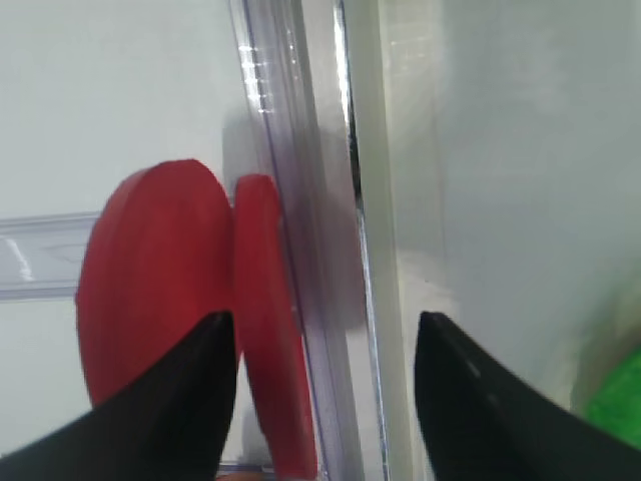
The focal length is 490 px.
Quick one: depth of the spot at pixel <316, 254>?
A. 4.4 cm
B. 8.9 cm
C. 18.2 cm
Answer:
C
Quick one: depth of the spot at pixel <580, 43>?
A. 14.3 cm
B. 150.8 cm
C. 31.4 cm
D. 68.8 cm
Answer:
A
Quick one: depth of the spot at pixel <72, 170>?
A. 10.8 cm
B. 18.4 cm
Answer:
B
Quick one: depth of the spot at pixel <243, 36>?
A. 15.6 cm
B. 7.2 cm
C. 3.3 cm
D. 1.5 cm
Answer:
A
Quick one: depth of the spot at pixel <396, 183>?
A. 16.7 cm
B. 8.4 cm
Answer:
A
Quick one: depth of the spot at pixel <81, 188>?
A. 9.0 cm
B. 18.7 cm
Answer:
B
